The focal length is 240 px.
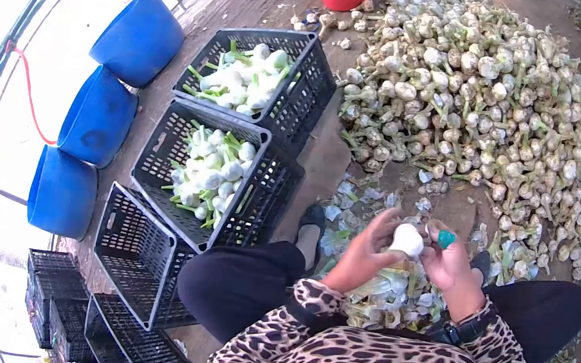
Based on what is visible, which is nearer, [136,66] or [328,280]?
[328,280]

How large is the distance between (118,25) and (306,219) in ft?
4.575

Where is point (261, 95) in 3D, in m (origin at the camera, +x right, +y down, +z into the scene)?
(-0.074, -0.215, 0.581)

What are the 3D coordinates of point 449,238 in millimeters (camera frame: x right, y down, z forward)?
(233, 89, 298)

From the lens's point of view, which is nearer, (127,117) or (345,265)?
(345,265)

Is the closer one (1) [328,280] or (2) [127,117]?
(1) [328,280]

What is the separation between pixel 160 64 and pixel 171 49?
0.124 m

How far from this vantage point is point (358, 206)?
0.721 m

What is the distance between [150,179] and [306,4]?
3.415 ft

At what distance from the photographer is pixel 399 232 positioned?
33.2 centimetres

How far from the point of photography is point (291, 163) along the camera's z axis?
0.621 m

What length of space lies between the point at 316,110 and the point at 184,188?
460 millimetres

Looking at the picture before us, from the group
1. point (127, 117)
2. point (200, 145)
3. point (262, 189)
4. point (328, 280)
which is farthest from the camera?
point (127, 117)

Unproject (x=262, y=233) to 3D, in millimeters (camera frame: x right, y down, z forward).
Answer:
(-74, 139, 632)

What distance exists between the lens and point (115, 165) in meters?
1.052

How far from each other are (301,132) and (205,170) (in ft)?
0.964

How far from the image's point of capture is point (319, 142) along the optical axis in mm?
711

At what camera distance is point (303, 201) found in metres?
0.735

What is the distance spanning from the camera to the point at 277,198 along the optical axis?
0.625 meters

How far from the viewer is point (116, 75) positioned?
1114 mm

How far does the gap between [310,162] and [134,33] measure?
4.205 ft

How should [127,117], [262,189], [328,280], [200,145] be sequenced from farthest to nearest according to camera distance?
[127,117] > [200,145] > [262,189] > [328,280]

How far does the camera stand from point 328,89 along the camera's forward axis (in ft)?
2.310
